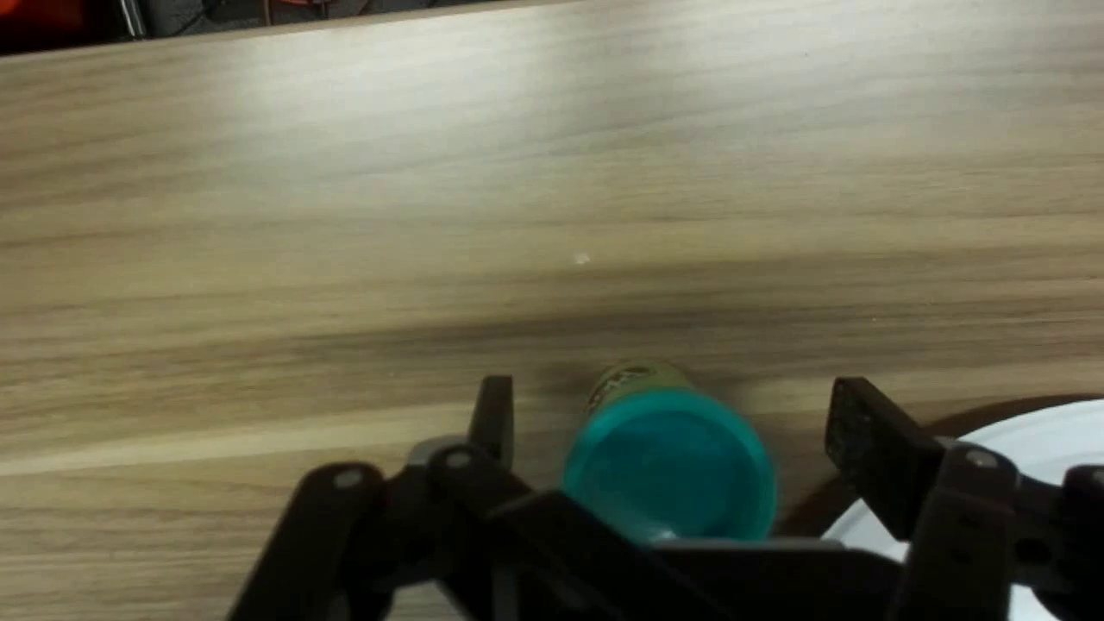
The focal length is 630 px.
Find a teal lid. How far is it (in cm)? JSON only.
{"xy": [668, 471], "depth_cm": 15.2}
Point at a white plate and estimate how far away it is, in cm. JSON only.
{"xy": [1048, 438], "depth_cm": 18.1}
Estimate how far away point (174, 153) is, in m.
0.191
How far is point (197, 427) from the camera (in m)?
0.209
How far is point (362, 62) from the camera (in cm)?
18.4
